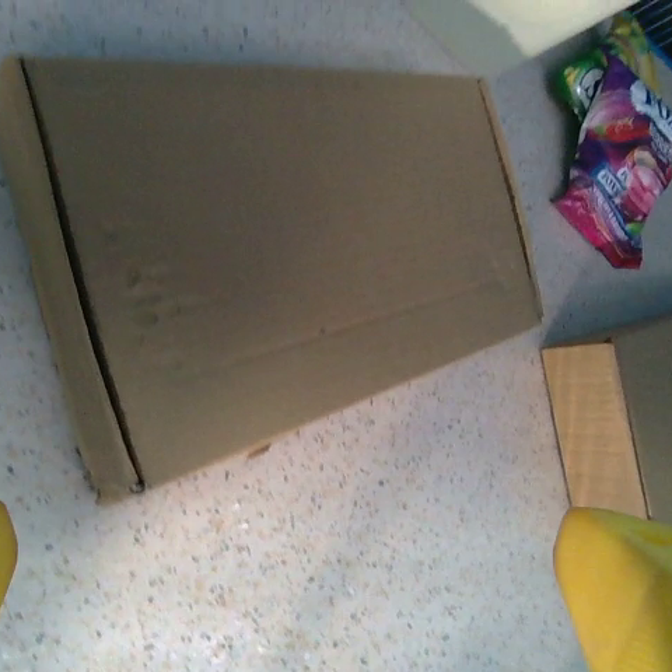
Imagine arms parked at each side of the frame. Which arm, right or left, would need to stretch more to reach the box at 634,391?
Left.

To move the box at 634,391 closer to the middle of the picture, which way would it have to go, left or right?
Left.

